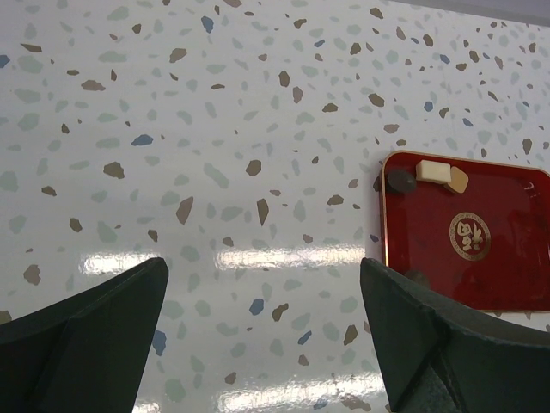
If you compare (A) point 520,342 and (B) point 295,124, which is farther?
(B) point 295,124

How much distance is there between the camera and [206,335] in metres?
0.293

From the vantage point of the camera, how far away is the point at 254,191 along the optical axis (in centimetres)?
33.5

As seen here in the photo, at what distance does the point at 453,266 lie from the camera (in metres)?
0.364

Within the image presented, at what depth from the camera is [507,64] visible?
0.461m

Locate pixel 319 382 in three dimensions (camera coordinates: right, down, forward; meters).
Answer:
(0.036, 0.159, 0.306)

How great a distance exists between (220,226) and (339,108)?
191 mm

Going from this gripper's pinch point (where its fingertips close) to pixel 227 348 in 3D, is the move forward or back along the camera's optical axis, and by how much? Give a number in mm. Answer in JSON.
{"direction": "forward", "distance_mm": 147}

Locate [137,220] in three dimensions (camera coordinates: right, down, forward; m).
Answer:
(-0.129, 0.010, 0.303)

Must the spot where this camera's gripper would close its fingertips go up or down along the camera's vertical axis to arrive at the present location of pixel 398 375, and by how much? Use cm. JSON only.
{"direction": "down", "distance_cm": 2.7}

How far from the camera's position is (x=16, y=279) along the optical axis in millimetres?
271

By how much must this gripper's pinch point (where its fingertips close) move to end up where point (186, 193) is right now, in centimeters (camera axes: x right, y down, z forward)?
(-8.2, -4.0, 17.0)

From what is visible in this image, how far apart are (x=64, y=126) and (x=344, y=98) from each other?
28.9cm

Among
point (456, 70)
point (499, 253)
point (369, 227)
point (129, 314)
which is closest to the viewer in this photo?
point (129, 314)

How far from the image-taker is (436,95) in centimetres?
41.8

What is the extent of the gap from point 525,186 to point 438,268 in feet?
0.571

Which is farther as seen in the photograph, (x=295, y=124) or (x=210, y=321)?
(x=295, y=124)

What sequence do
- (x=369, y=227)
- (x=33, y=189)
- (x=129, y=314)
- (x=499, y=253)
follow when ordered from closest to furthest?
(x=129, y=314) → (x=33, y=189) → (x=369, y=227) → (x=499, y=253)

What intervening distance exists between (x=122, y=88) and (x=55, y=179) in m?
0.108

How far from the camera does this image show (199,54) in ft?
1.170

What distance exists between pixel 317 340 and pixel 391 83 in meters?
0.309

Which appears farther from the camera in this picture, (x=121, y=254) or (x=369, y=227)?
(x=369, y=227)

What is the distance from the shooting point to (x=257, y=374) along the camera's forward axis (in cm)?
29.5

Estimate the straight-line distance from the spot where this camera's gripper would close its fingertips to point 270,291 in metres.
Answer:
0.175

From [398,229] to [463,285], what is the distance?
9.5 centimetres

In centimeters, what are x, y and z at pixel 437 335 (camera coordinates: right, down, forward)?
(3.7, 3.0, 7.8)

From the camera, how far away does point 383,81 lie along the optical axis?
40.4 centimetres
